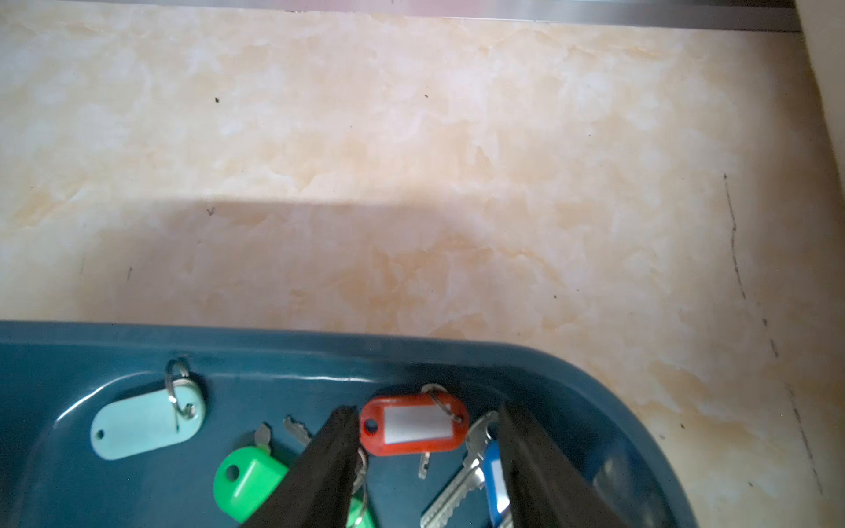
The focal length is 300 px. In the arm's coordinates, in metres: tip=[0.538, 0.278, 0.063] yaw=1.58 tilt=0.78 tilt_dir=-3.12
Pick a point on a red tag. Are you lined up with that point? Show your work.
Red tag: pixel (413, 425)
Going straight down, the gripper lands at: (427, 412)
Gap right in the picture ≈ -0.006 m
Gap up in the picture ≈ -0.005 m
Picture right, in the arm's axes = (cos(yaw), sin(yaw)) = (cos(1.58), sin(1.58)) = (-0.009, 1.000)
Picture up, in the arm's axes = (-sin(yaw), cos(yaw)) = (-1.000, -0.009)
Move = gap right · picture right + gap up · picture up = -0.006 · (-0.009, 1.000) + (-0.005) · (-1.000, -0.009) = (0.005, -0.006) m
Goal = tip + move = (0.538, 0.278) + (0.005, -0.006) = (0.543, 0.272) m
Length of the move = √(0.005² + (-0.006)²) = 0.008 m
Lined up (within 0.02 m)? 0.008 < 0.02, so yes
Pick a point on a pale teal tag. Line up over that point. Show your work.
Pale teal tag: pixel (146, 423)
Going straight down, the gripper lands at: (427, 412)
Gap right in the picture ≈ -0.123 m
Gap up in the picture ≈ -0.007 m
Picture right, in the arm's axes = (cos(yaw), sin(yaw)) = (cos(1.58), sin(1.58)) = (-0.009, 1.000)
Picture up, in the arm's axes = (-sin(yaw), cos(yaw)) = (-1.000, -0.009)
Move = gap right · picture right + gap up · picture up = -0.123 · (-0.009, 1.000) + (-0.007) · (-1.000, -0.009) = (0.008, -0.123) m
Goal = tip + move = (0.538, 0.278) + (0.008, -0.123) = (0.546, 0.155) m
Length of the move = √(0.008² + (-0.123)²) = 0.123 m
Lined up before moving (within 0.02 m)? 0.123 ≥ 0.02, so no
